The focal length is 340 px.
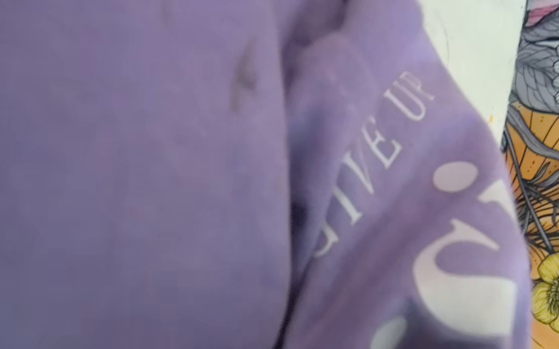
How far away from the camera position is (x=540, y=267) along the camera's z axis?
23.4cm

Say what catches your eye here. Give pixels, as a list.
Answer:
- cloth (80, 146)

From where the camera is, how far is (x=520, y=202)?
256 mm

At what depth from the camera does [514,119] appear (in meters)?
0.27

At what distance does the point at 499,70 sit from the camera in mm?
192

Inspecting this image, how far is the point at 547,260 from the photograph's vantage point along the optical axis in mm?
230

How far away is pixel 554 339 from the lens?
21.8 cm
